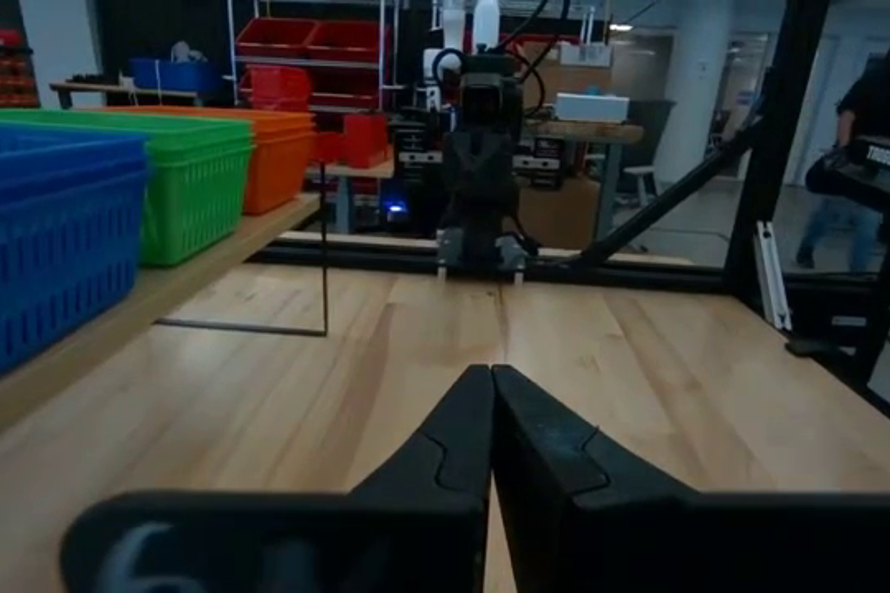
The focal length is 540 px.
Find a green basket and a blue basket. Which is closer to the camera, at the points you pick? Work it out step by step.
Green basket: pixel (198, 147), depth ≈ 28.0 cm
Blue basket: pixel (190, 76), depth ≈ 414.1 cm
Comparison: 28.0 < 414.1
Answer: green basket
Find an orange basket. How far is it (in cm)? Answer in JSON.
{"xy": [285, 137], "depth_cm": 41.4}
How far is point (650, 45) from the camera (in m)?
4.904
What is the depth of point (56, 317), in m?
0.200
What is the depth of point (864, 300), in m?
0.762
